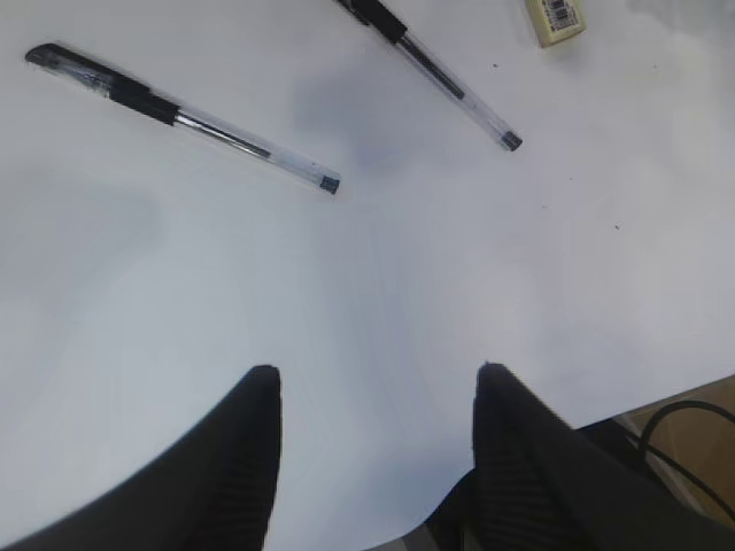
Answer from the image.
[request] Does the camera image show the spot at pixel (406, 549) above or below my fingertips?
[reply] Below.
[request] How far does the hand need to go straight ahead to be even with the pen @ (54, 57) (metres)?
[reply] Around 0.170 metres.
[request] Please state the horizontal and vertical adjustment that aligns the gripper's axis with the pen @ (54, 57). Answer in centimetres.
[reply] Left 14.5 centimetres / up 6.4 centimetres.
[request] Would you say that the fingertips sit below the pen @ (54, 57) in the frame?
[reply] Yes.
